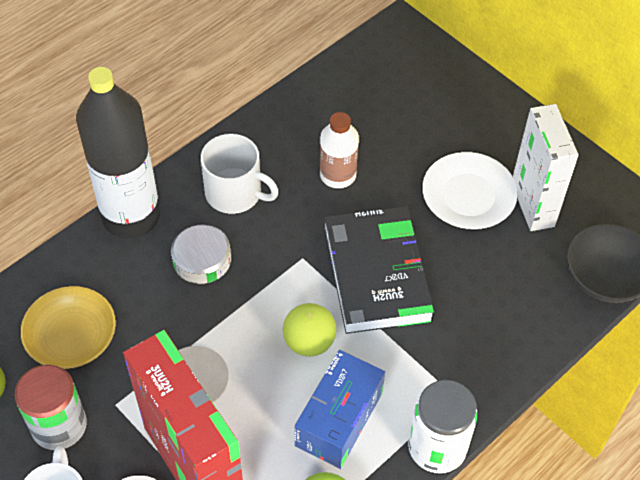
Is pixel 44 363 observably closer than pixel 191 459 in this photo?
No

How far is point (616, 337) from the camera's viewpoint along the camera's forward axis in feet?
6.86

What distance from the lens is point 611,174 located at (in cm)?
177.3

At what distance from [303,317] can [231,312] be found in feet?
0.43

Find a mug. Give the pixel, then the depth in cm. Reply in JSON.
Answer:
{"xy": [230, 164], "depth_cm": 175.7}

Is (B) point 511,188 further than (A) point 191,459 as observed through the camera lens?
Yes

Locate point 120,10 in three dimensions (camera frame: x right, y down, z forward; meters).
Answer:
(-0.549, -0.632, 3.143)

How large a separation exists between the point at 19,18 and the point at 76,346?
1.77m

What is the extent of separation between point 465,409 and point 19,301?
2.170 feet

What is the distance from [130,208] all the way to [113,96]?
0.21 m

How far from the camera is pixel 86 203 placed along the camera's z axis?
2785 mm

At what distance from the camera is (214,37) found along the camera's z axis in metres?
3.09

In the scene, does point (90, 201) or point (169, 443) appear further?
point (90, 201)

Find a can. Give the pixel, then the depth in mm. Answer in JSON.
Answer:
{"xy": [51, 406], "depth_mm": 1426}

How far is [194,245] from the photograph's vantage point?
1649 millimetres

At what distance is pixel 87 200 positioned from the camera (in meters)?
2.79

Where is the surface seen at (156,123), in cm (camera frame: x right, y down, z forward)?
(-41.9, -29.8, 292.5)

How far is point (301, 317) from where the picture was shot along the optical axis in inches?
60.98

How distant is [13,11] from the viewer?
3.14 metres
